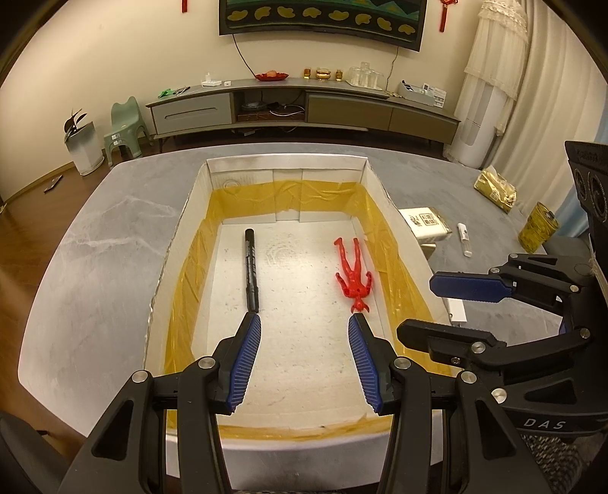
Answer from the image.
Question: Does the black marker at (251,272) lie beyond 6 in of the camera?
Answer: Yes

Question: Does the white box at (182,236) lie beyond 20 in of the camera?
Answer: No

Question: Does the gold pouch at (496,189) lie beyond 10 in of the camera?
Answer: Yes

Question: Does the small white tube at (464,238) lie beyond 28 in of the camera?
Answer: No

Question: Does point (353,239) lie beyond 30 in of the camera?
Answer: No

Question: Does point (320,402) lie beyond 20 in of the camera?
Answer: No

